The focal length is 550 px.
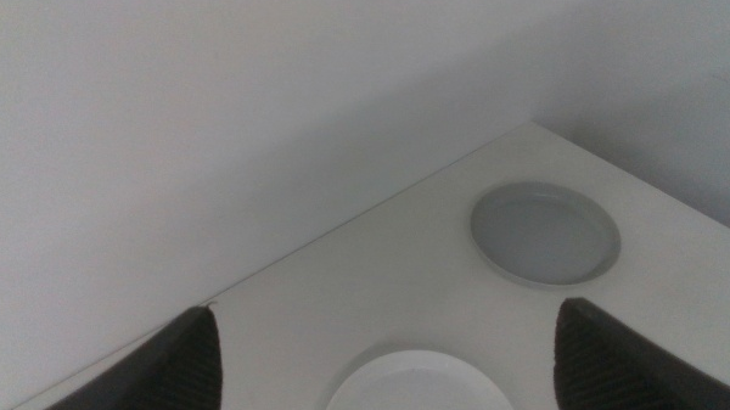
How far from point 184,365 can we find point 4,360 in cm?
56.2

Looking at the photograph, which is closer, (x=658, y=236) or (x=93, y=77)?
(x=93, y=77)

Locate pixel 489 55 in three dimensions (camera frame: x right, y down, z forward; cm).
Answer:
(17.5, -21.0, 77.2)

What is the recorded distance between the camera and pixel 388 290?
0.700 m

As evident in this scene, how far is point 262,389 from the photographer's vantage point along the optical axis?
0.611m

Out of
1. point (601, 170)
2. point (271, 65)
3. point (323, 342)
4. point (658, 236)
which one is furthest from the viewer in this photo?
point (601, 170)

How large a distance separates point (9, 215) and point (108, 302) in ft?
0.499

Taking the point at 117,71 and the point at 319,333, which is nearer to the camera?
the point at 117,71

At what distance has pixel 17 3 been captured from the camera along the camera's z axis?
0.384m

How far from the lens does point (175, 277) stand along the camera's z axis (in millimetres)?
627

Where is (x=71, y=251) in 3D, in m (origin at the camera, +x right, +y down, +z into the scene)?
(-0.278, 0.044, 0.526)

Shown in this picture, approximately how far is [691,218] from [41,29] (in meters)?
0.772

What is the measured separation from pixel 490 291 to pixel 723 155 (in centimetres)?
44.4

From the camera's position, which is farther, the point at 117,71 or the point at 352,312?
the point at 352,312

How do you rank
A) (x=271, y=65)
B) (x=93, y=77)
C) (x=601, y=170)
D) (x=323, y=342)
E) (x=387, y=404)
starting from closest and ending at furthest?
(x=93, y=77) < (x=271, y=65) < (x=387, y=404) < (x=323, y=342) < (x=601, y=170)

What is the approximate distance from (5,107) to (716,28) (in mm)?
841

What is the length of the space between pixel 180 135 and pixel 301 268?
271 millimetres

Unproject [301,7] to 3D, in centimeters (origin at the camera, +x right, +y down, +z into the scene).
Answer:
(-6.2, -19.1, 53.6)

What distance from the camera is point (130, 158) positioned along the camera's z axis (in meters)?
0.511

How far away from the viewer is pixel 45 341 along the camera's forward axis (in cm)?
56.3

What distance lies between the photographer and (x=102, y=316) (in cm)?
59.1

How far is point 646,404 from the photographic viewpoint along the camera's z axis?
8.4 centimetres

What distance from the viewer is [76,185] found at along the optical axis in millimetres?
493
